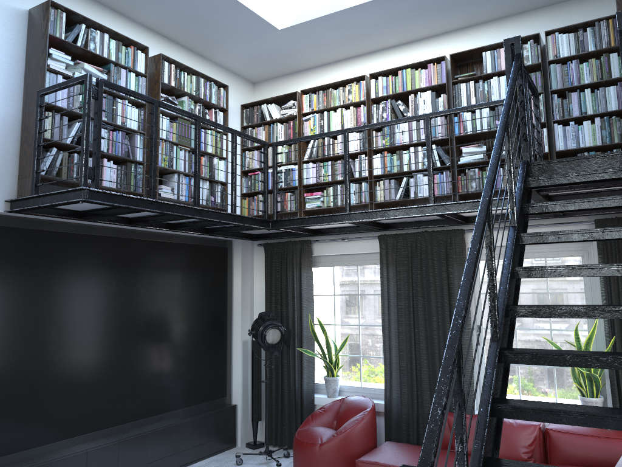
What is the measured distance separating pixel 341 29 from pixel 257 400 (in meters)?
4.28

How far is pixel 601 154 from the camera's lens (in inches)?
118

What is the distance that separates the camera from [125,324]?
5.20 metres

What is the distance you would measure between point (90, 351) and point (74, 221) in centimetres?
119

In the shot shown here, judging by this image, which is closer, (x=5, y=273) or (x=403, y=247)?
(x=5, y=273)

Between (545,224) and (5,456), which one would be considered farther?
(545,224)

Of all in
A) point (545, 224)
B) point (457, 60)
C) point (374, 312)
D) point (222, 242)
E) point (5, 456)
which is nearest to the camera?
point (5, 456)

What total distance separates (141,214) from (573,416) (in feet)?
13.1

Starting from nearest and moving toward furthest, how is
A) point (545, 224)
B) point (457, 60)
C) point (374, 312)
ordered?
point (545, 224) → point (457, 60) → point (374, 312)

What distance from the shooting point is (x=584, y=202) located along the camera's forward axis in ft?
9.09

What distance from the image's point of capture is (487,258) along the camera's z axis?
86.5 inches

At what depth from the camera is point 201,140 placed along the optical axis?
5.76 meters

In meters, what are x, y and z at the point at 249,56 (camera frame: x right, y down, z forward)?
(-0.72, -1.83, 6.34)

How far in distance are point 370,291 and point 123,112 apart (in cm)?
322

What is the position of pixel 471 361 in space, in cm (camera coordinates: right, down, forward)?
(156, 145, 524)

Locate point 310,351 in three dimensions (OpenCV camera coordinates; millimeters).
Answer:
(-3, 1553, 5982)

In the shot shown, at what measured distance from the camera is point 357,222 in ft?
16.8

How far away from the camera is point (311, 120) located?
20.7 feet

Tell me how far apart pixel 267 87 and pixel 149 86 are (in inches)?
78.4

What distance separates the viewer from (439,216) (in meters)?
4.86

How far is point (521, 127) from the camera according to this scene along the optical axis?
3.21 metres

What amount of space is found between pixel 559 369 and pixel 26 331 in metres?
4.69

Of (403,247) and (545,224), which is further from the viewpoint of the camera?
(403,247)
